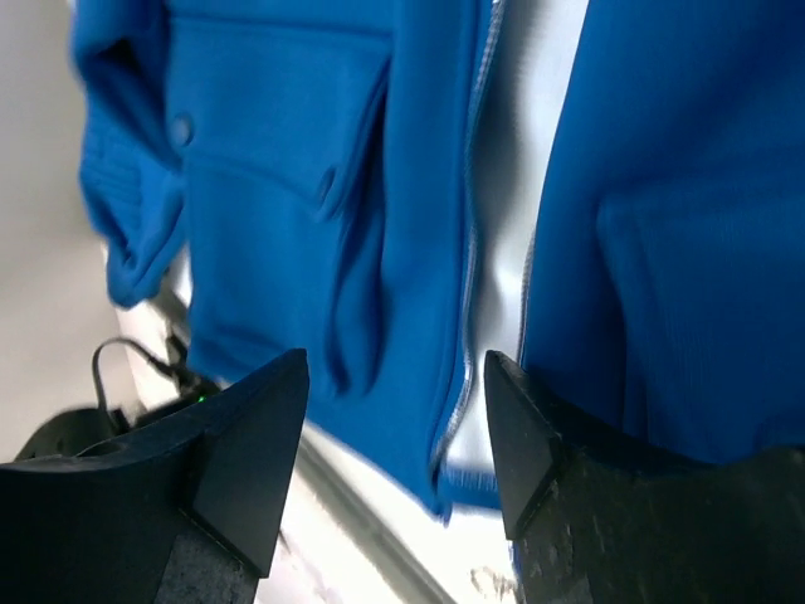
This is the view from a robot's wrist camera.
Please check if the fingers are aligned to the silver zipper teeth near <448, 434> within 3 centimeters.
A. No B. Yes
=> A
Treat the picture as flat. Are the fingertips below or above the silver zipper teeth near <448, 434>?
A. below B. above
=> B
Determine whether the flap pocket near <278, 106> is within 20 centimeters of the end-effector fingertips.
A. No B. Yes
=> B
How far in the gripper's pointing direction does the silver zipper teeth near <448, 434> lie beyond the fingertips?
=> 1.2 centimeters
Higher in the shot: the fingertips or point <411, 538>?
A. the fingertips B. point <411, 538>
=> A
